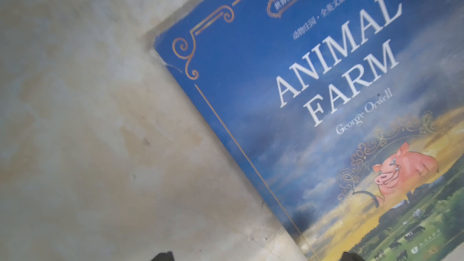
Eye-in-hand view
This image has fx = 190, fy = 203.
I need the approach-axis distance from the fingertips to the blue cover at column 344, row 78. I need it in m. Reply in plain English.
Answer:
The along-axis distance from the fingertips to the blue cover at column 344, row 78 works out to 0.044m.
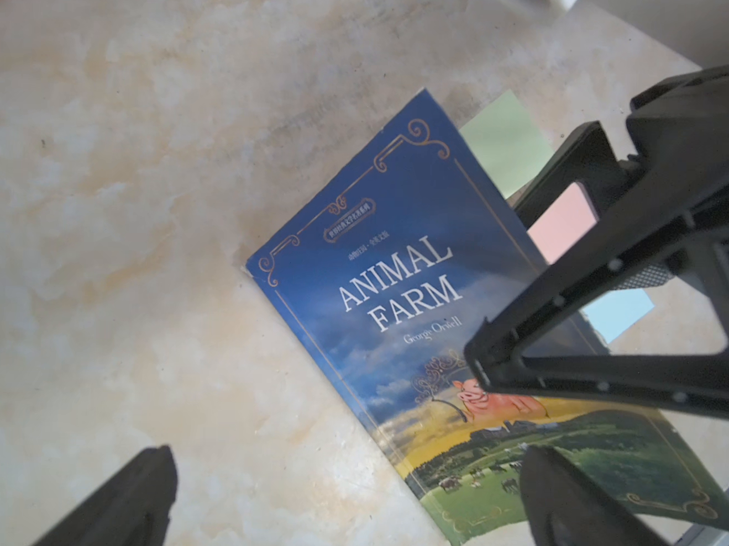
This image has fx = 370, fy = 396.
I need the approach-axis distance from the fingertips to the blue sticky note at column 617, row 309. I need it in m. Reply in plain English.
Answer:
The along-axis distance from the fingertips to the blue sticky note at column 617, row 309 works out to 0.148m.
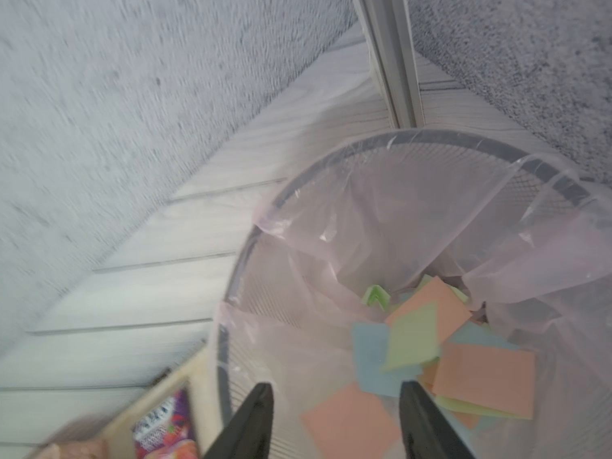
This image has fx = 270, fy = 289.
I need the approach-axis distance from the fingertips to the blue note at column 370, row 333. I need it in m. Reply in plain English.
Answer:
The along-axis distance from the fingertips to the blue note at column 370, row 333 works out to 0.144m.
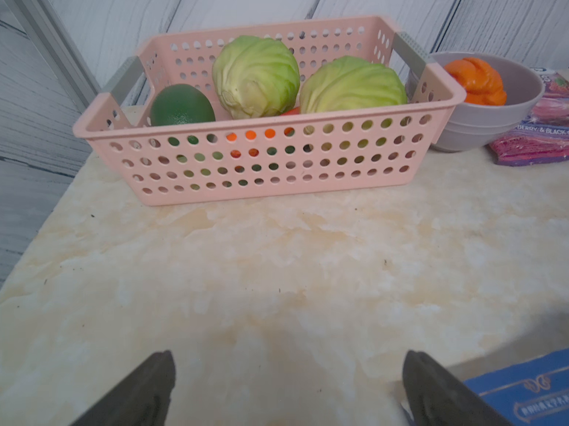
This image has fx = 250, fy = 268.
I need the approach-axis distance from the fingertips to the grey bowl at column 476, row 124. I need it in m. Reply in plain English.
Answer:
The along-axis distance from the fingertips to the grey bowl at column 476, row 124 works out to 0.167m.
